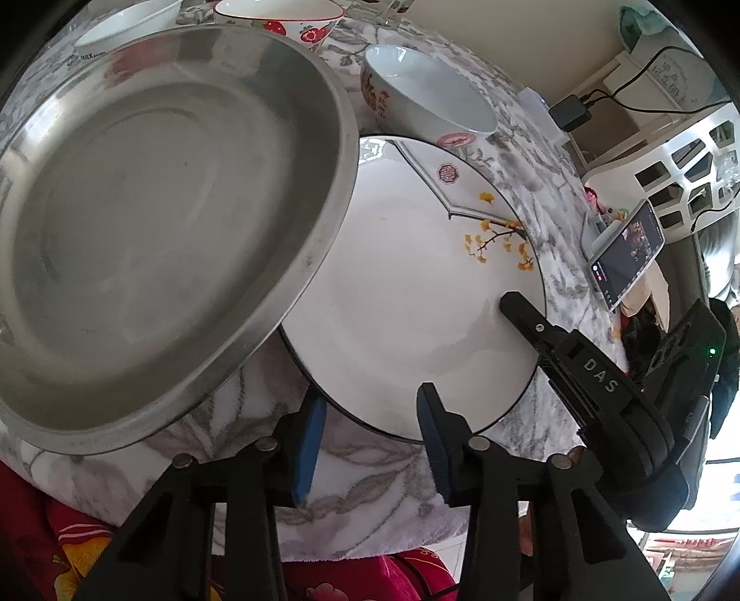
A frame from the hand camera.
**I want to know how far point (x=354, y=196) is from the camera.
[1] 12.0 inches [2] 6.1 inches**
2

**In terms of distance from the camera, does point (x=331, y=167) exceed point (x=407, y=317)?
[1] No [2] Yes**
1

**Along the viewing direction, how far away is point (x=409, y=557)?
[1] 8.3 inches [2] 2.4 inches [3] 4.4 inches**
1

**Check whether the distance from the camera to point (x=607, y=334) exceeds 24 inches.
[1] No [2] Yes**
1

